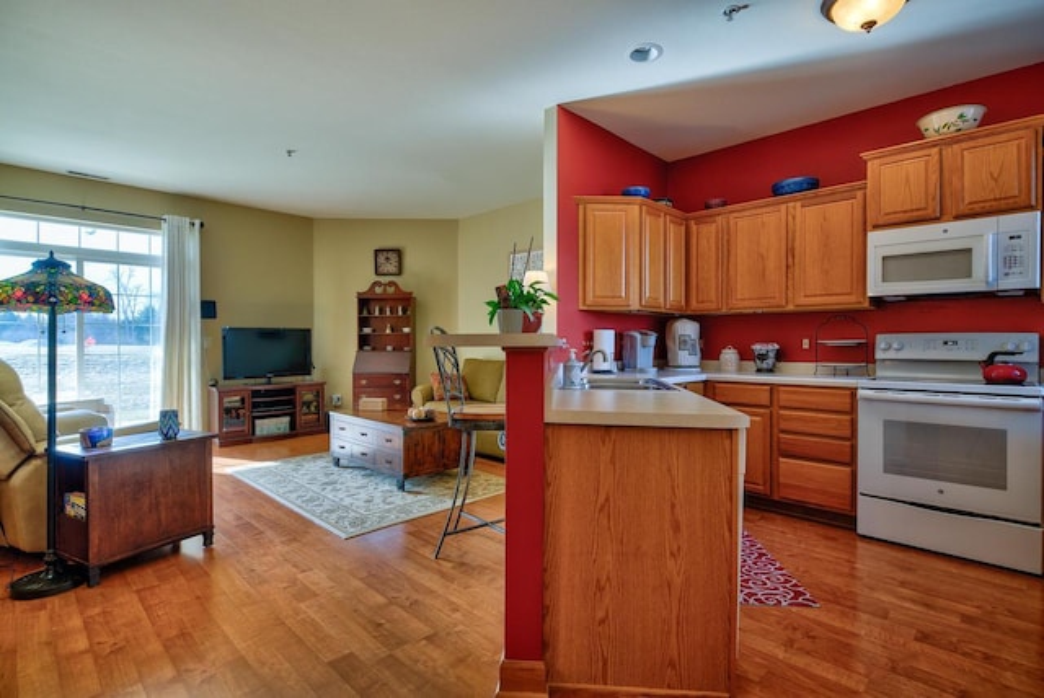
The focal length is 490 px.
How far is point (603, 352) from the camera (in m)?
3.525
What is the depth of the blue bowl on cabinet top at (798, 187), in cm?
348.0
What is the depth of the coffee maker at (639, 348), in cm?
381.4
